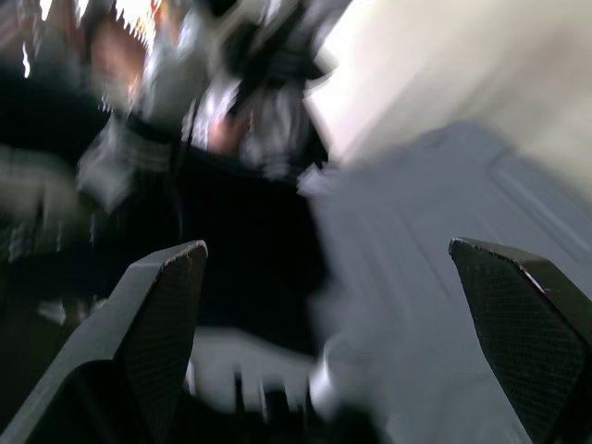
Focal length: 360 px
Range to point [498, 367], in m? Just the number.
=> 0.080
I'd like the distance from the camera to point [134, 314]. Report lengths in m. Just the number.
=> 0.063
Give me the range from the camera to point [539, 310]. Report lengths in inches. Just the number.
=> 2.6
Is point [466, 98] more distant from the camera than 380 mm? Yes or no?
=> No.
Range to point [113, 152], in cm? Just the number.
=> 32.9
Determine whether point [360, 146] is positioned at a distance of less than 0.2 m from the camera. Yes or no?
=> No.
